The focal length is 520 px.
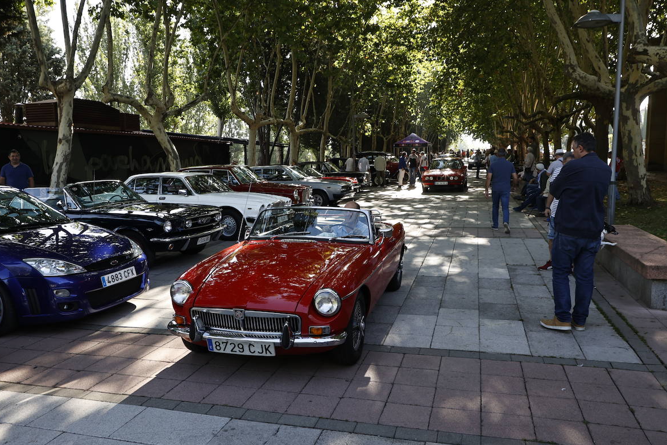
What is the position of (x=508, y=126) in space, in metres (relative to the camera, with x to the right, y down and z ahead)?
(15.89, -8.74, 46.99)

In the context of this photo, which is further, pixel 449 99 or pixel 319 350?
pixel 449 99

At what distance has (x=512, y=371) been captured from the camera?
4.48 m

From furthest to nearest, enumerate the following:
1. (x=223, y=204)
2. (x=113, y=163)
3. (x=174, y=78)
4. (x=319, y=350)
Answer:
(x=174, y=78) > (x=113, y=163) > (x=223, y=204) > (x=319, y=350)

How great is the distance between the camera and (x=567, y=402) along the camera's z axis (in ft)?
12.9

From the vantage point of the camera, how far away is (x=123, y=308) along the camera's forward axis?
6.66m

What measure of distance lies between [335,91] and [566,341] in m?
29.5

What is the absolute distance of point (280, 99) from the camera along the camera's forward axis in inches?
1254

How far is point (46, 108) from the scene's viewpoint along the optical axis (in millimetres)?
17496

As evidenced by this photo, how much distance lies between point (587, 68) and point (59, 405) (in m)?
16.9

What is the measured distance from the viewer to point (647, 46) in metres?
9.28

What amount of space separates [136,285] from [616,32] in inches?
804

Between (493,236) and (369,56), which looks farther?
(369,56)

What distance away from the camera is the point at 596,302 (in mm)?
6378

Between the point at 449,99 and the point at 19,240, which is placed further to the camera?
the point at 449,99

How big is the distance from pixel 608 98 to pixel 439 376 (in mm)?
11244

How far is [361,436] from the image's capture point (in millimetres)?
3499

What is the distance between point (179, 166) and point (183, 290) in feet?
41.8

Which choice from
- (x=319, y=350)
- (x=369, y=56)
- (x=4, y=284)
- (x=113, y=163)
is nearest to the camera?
(x=319, y=350)

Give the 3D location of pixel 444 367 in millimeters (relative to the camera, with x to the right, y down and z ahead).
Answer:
(991, 1291, 4605)

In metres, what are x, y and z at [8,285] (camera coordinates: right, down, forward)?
(-3.37, 0.66, 5.41)

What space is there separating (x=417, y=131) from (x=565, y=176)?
72.9 meters

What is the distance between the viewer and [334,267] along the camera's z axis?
479cm
